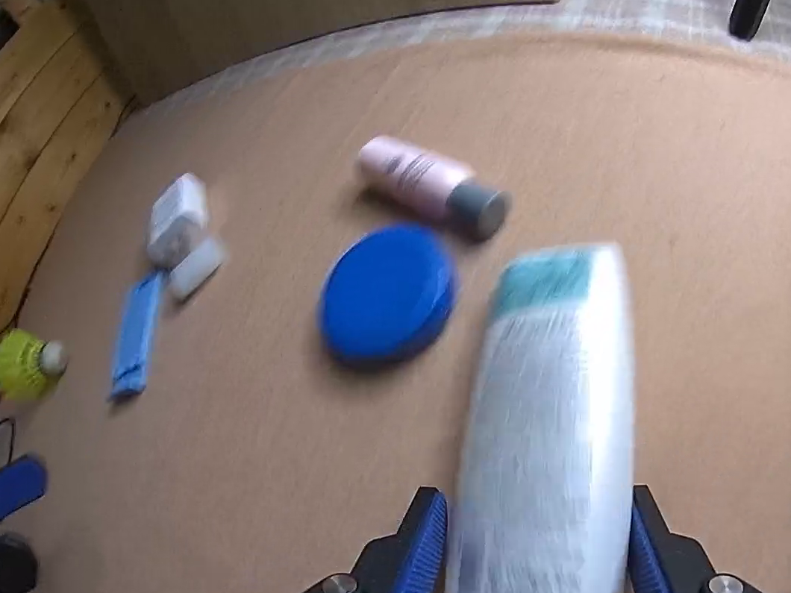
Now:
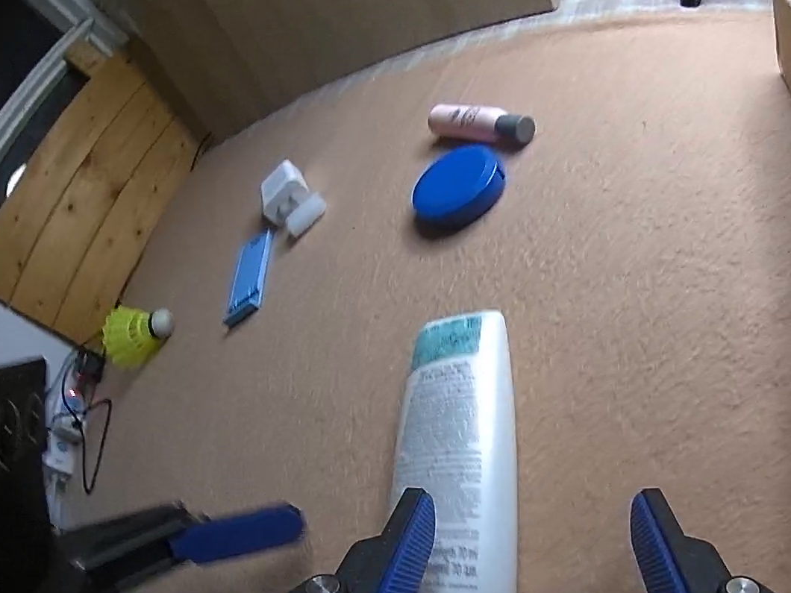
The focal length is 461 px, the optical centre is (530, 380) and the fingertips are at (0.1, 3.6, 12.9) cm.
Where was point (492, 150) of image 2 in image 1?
[441, 236]
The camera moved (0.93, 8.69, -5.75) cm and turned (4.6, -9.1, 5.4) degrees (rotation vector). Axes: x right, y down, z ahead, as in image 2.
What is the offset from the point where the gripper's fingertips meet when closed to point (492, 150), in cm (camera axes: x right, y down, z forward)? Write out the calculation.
In image 1: (441, 236)
Lens distortion: too large to triangulate
Estimated depth ~ 22.9 cm
Right of the camera ~ -2.0 cm
Down from the camera ~ -12.6 cm
From the fingertips = (right, down, depth) - fingertips = (-2.0, -12.6, 22.9) - (0.1, 3.6, 12.9) = (-2.1, -16.2, 10.0) cm
Is that point where the fingertips would close? no
